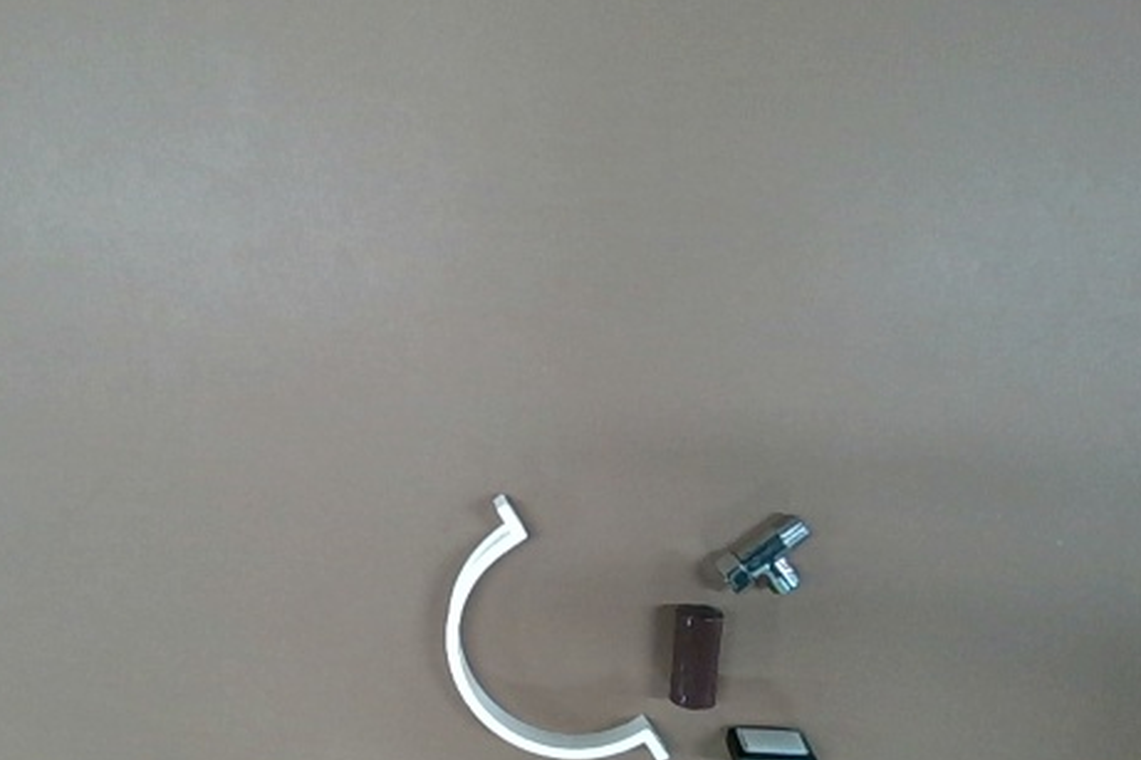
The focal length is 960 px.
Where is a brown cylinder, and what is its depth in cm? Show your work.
Pixel: (699, 625)
Edge pixels: (689, 706), (700, 605)
Span in pixels = sqrt((700 - 689)**2 + (706 - 605)**2) = 102 px
Real span ~ 6.5 cm
Depth = focal length * real span / span in pixels = 960 * 6.5 / 102 = 61.2 cm
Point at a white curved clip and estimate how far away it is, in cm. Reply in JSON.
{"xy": [518, 734], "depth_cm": 61.8}
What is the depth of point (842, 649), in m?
0.620
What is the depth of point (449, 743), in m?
0.643
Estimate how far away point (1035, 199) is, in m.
0.565
